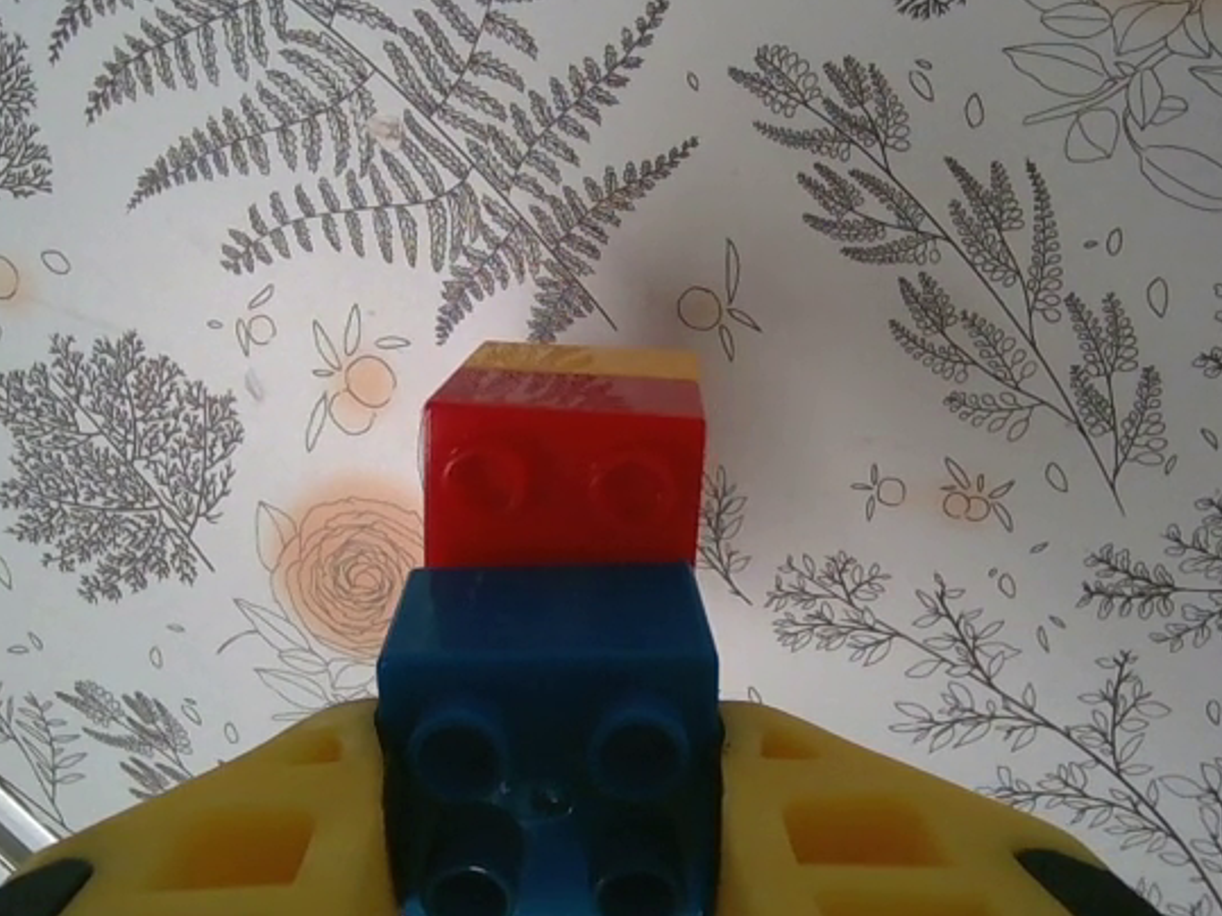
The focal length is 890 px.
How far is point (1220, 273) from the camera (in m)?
0.16
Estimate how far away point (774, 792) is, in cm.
7.2
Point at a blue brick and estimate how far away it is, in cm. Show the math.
Position in the image: (549, 733)
Edge pixels: (384, 749), (719, 749)
Span in pixels = 719 - 384 = 335 px
True span ≈ 3.1 cm
Distance = focal length * true span / span in pixels = 890 * 3.1 / 335 = 8.2 cm
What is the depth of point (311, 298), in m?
0.18
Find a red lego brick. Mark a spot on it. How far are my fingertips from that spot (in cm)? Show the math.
Where the fingertips would meet: at (550, 753), depth ≈ 9.3 cm
Red lego brick: at (556, 468), depth ≈ 9.4 cm
Ahead = object depth - fingertip depth = 9.4 - 9.3 = 0.1 cm
Right of the fingertips ≈ 0.1 cm
Down from the fingertips ≈ -3.0 cm
Straight-line distance = sqrt(ahead^2 + right^2 + down^2) = sqrt(0.1^2 + 0.1^2 + (-3.0)^2) = 3.0 cm
